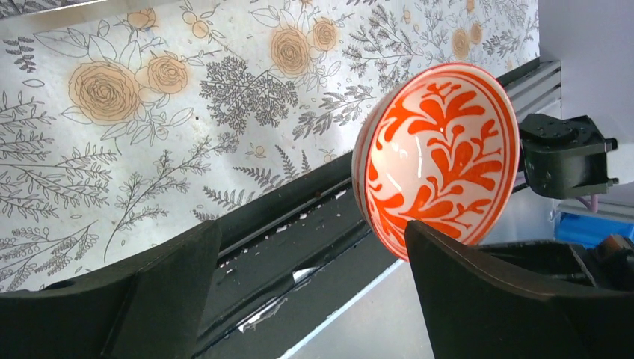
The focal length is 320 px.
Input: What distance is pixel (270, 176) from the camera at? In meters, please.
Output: 0.286 m
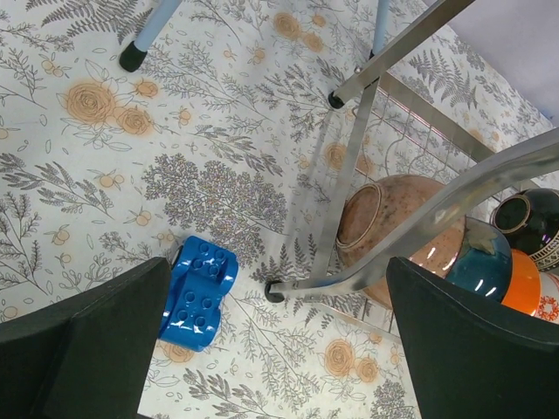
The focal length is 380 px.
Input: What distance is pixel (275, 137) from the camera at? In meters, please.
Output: 0.438 m
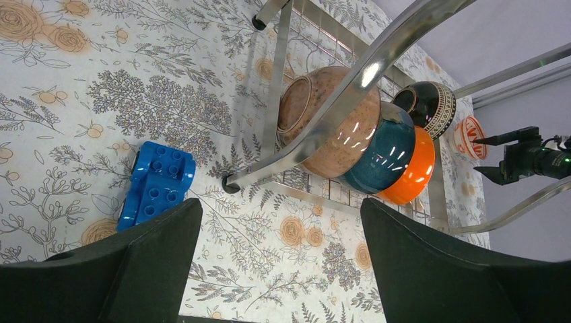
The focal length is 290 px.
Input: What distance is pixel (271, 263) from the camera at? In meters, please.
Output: 0.360 m
